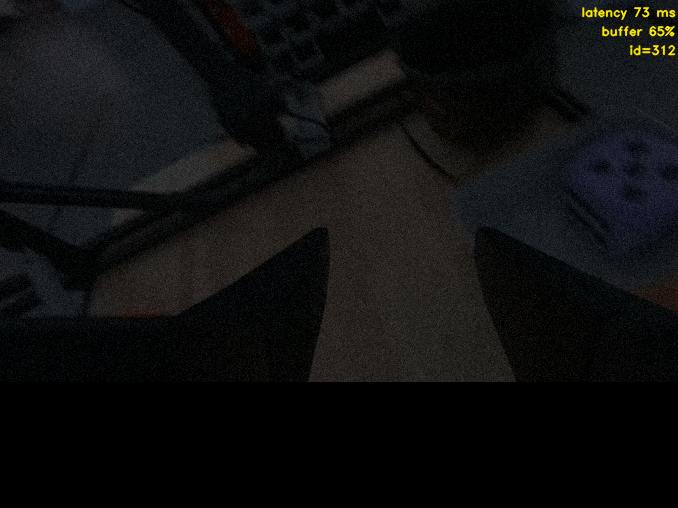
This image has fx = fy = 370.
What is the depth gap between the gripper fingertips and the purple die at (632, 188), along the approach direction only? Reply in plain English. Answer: The along-axis distance from the fingertips to the purple die at (632, 188) works out to 17.0 cm.
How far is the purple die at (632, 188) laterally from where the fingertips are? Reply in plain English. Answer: The left/right gap between the gripper fingers and the purple die at (632, 188) measures 19.9 cm to the right.
